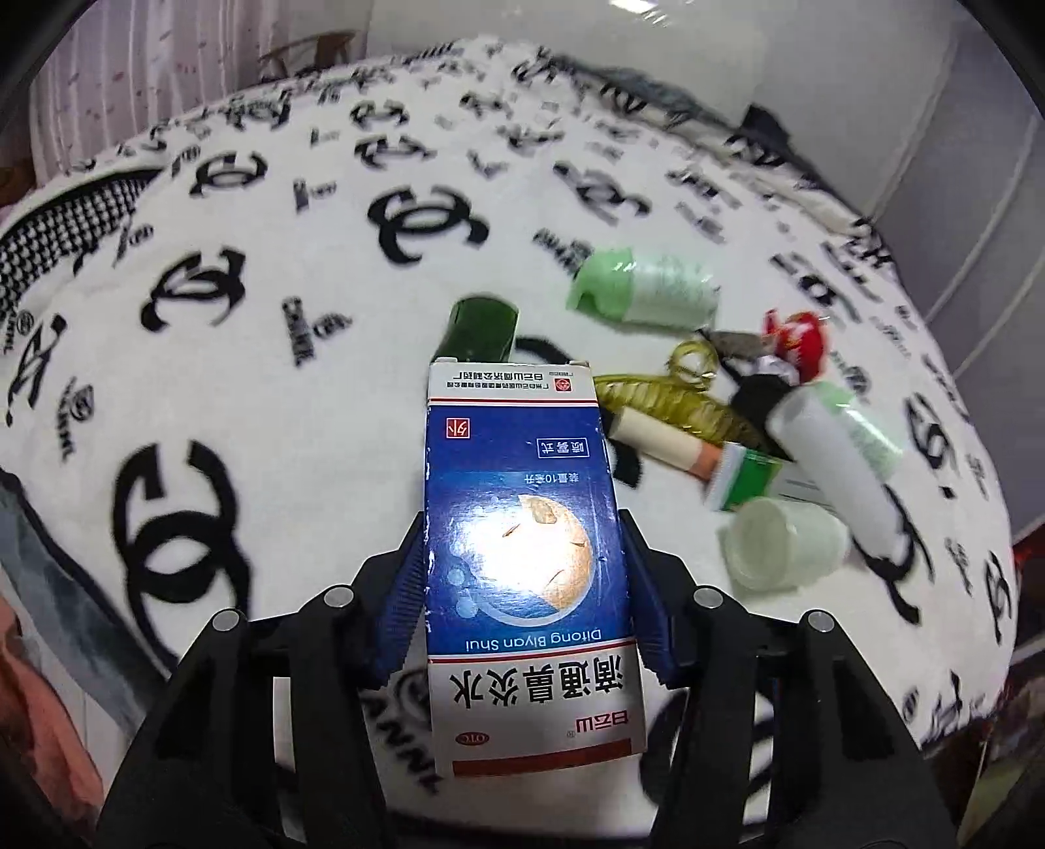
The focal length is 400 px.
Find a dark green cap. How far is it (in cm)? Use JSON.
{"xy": [481, 326], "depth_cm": 19.8}
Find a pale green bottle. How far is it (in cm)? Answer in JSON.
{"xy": [648, 294], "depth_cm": 22.5}
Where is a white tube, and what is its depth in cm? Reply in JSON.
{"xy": [842, 451], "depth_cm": 15.3}
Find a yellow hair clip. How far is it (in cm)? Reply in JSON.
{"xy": [659, 392], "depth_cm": 19.6}
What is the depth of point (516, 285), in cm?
24.6
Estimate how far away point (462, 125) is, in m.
0.45
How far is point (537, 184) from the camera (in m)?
0.34
